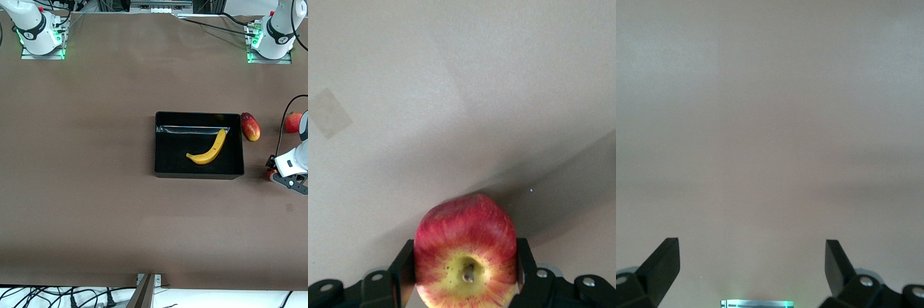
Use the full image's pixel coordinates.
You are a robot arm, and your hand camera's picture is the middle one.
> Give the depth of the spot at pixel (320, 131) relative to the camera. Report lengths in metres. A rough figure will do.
0.19 metres
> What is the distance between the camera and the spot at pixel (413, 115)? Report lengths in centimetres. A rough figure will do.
18 centimetres
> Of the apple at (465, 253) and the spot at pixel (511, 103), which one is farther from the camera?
the spot at pixel (511, 103)
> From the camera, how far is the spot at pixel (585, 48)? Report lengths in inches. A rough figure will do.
7 inches
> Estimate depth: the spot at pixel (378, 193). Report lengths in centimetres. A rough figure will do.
19 centimetres
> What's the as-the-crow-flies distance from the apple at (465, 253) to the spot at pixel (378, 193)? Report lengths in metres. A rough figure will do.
0.09 metres
